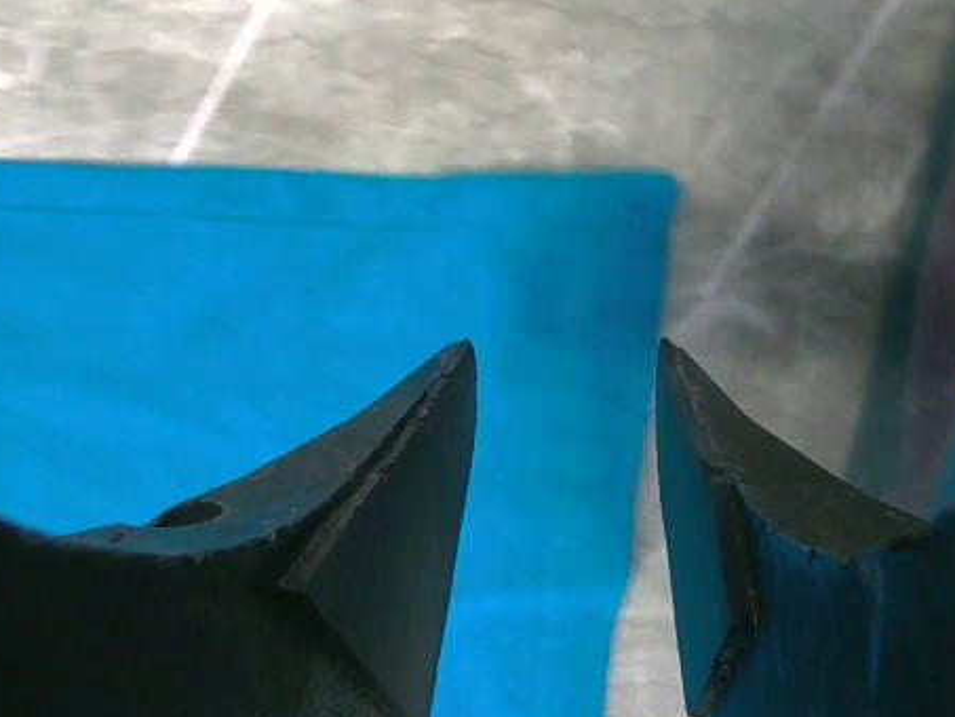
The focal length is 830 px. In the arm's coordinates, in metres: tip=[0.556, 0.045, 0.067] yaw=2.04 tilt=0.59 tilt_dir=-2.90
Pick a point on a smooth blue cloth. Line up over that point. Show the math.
Smooth blue cloth: pixel (127, 334)
Where the gripper would land: (540, 280)
Gap right in the picture ≈ -0.093 m
Gap up in the picture ≈ -0.008 m
Picture right, in the arm's axes = (cos(yaw), sin(yaw)) = (cos(2.04), sin(2.04)) = (-0.452, 0.892)
Picture up, in the arm's axes = (-sin(yaw), cos(yaw)) = (-0.892, -0.452)
Move = gap right * picture right + gap up * picture up = -0.093 * (-0.452, 0.892) + (-0.008) * (-0.892, -0.452) = (0.049, -0.079) m
Target = tip + move = (0.556, 0.045) + (0.049, -0.079) = (0.605, -0.034) m
Distance to move = sqrt(0.049^2 + (-0.079)^2) = 0.093 m
Lined up already (within 0.02 m)? 0.093 >= 0.02, so no
